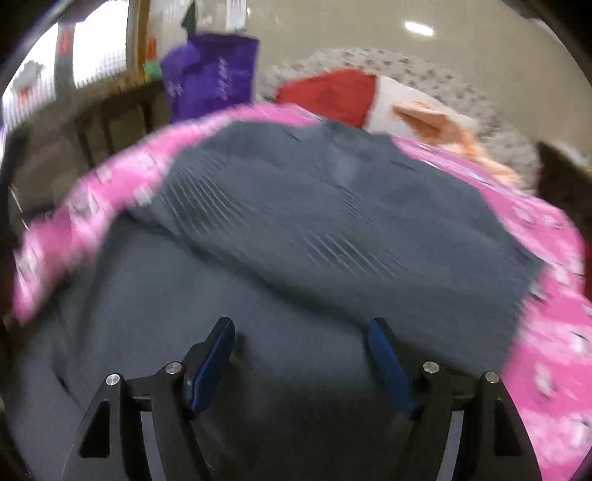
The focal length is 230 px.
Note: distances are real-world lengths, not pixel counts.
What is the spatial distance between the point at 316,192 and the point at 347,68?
828 mm

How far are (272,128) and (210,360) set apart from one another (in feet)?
1.09

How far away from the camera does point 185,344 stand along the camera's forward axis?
0.422 ft

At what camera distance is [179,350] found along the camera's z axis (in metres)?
0.12

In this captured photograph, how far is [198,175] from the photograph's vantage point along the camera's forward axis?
0.26 meters

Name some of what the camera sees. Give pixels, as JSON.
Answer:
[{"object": "large dark grey garment", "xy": [333, 229]}, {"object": "pink patterned cover", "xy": [547, 355]}]

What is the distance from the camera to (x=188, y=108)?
516 millimetres

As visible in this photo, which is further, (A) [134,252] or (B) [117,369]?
(A) [134,252]

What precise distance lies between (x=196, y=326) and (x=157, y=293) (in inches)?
1.87

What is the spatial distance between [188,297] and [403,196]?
238 millimetres

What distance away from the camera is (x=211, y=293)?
0.16 meters

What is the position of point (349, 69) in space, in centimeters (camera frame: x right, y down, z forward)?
(19.6, -74.6, 64.8)

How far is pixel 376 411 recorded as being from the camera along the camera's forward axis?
0.11m

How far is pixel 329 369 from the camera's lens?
0.420 feet

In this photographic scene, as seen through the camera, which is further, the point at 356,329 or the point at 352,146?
the point at 352,146

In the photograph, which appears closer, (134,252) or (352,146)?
(134,252)

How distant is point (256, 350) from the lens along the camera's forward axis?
0.13 m

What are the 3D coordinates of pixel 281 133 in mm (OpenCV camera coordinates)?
(-25, -191, 305)
